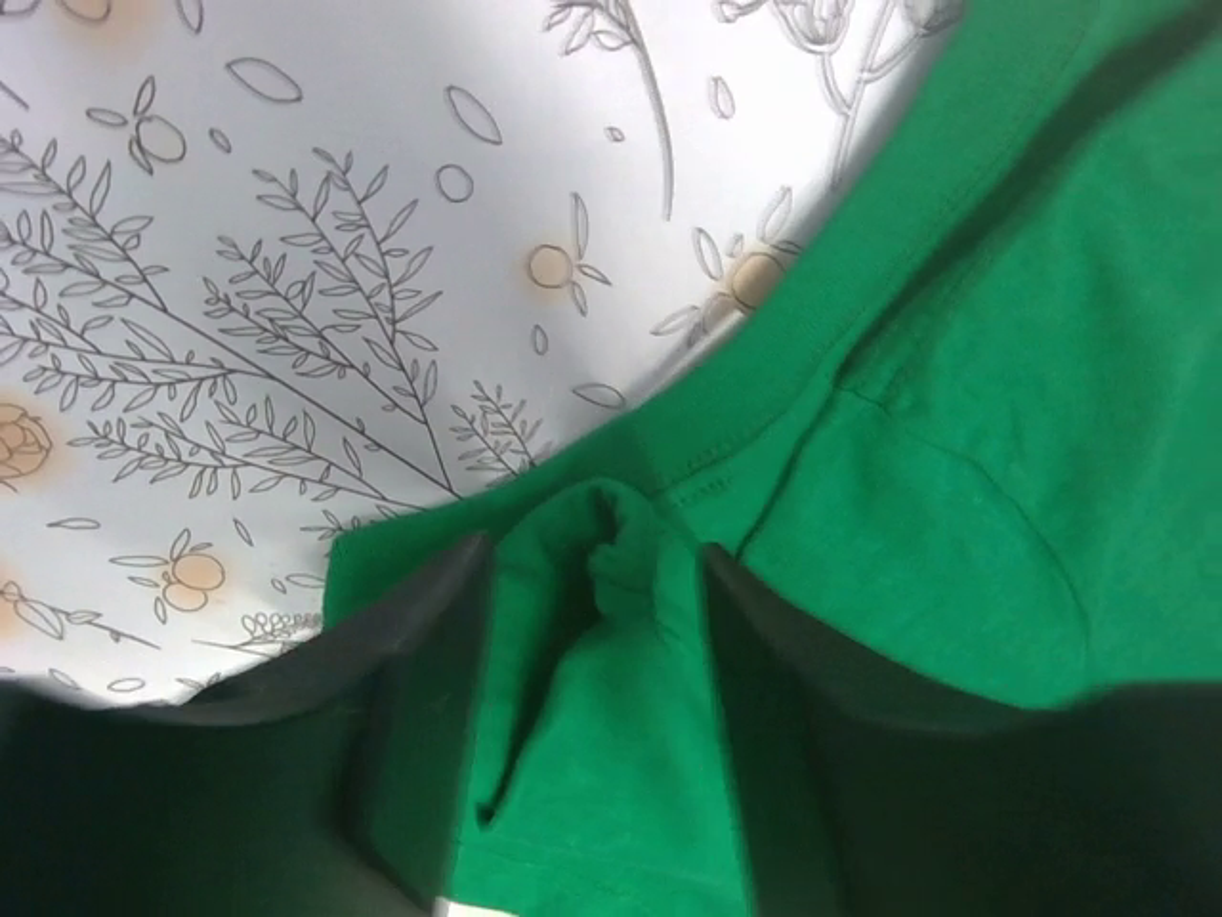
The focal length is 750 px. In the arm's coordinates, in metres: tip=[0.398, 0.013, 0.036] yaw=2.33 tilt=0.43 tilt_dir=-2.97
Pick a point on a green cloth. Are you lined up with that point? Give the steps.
Green cloth: pixel (951, 440)
Going straight down, the gripper lands at: (577, 526)
Error right in the image ≈ 0.086 m
Error up in the image ≈ 0.011 m
Image right, in the arm's axes = (cos(yaw), sin(yaw)) = (cos(2.33), sin(2.33)) = (-0.688, 0.725)
Image up, in the arm's axes = (-sin(yaw), cos(yaw)) = (-0.725, -0.688)
Move = error right · image right + error up · image up = 0.086 · (-0.688, 0.725) + 0.011 · (-0.725, -0.688) = (-0.067, 0.055) m
Target = tip + move = (0.398, 0.013) + (-0.067, 0.055) = (0.331, 0.068) m
Distance to move = √((-0.067)² + 0.055²) = 0.087 m
Lined up (within 0.02 m)? 0.087 ≥ 0.02, so no
